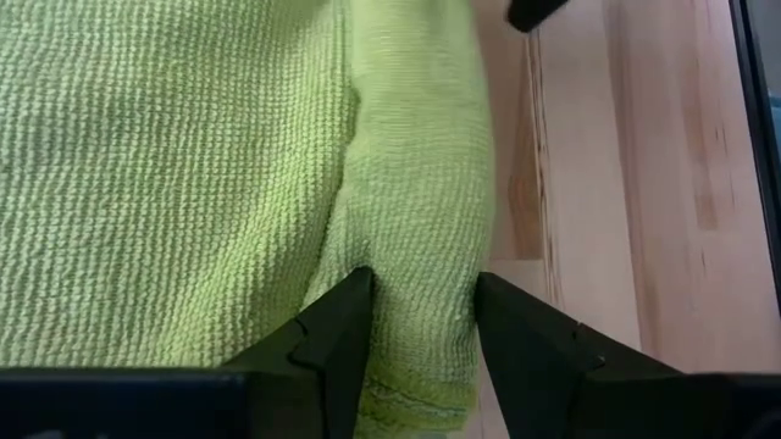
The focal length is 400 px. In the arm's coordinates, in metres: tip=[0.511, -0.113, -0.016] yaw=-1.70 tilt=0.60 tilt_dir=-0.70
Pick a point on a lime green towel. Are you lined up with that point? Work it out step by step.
Lime green towel: at (184, 172)
Spot straight below the gripper: (429, 292)
Offset right in the image ≈ -0.065 m
Offset up in the image ≈ 0.033 m
Image right, in the arm's axes = (cos(yaw), sin(yaw)) = (cos(-1.70), sin(-1.70)) = (-0.129, -0.992)
Image up, in the arm's axes = (-sin(yaw), cos(yaw)) = (0.992, -0.129)
Move = offset right × image right + offset up × image up = -0.065 × (-0.129, -0.992) + 0.033 × (0.992, -0.129) = (0.041, 0.060) m
Goal = tip + move = (0.511, -0.113) + (0.041, 0.060) = (0.552, -0.053) m
Distance to move = √(0.041² + 0.060²) = 0.073 m
Lined up (within 0.02 m)? 0.073 ≥ 0.02, so no
